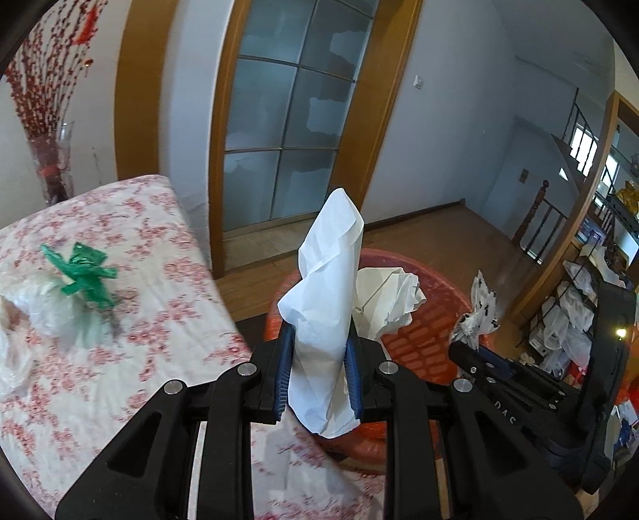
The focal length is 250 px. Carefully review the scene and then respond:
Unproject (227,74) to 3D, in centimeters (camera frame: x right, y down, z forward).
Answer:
(-31.6, -63.7, 62.7)

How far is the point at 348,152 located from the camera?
1.529 metres

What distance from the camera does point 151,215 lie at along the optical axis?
0.293m

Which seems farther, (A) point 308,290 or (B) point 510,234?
(B) point 510,234

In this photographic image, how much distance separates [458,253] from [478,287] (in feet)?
7.254

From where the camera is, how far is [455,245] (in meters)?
2.205

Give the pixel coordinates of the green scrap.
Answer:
[82, 271]

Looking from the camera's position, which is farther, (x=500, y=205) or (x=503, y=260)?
(x=500, y=205)

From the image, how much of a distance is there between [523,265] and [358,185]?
2.694m

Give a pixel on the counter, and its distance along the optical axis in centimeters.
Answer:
(160, 320), 18.0 centimeters

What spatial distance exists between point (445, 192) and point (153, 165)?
2914mm

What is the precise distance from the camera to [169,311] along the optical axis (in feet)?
0.625

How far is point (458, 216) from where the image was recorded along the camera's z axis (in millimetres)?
2987

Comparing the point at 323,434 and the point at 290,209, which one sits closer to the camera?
the point at 323,434

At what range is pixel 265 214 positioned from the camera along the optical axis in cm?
158.8

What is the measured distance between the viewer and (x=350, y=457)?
0.480 feet

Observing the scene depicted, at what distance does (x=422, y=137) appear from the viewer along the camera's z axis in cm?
164.1

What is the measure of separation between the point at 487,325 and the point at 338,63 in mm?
1562

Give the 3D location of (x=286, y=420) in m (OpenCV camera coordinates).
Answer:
(-0.023, 0.113, 0.147)
